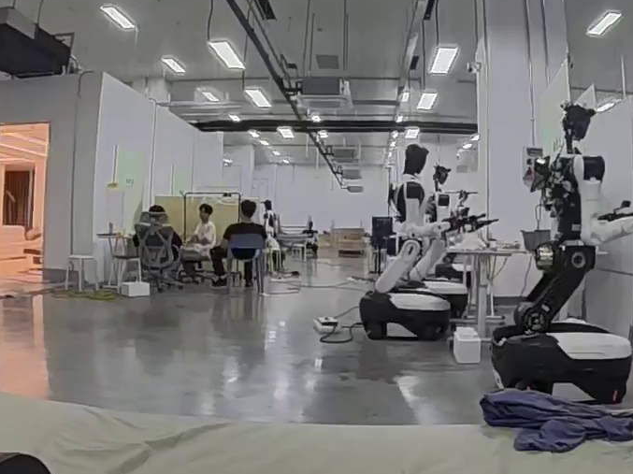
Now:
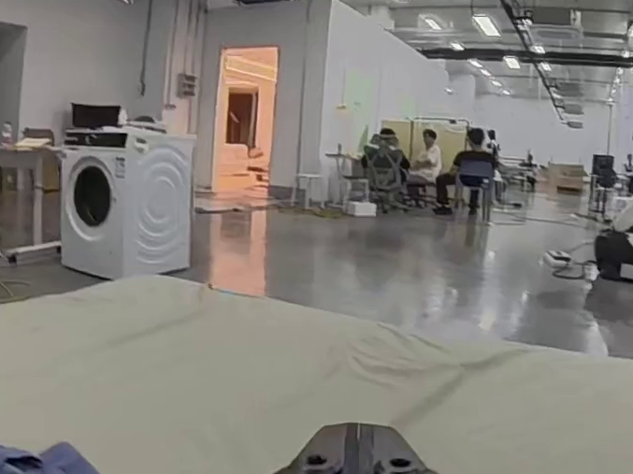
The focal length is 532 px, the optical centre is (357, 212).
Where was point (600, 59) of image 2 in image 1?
[375, 125]
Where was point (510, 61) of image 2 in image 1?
[285, 131]
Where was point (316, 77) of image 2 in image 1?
[87, 153]
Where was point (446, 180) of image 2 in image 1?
[219, 254]
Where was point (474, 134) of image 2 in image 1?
[246, 206]
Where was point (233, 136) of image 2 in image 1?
[10, 217]
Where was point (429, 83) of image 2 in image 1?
[206, 156]
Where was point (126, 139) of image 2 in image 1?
out of view
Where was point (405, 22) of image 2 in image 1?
[182, 95]
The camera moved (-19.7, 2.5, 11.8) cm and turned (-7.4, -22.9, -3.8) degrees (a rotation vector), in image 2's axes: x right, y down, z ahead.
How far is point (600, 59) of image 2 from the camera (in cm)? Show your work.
Same point in image 1: (375, 125)
Lens distortion: too large to triangulate
Depth by eye ≈ 693.4 cm
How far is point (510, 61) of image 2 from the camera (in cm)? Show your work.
Same point in image 1: (285, 131)
Lens distortion: too large to triangulate
Depth by eye ≈ 754.9 cm
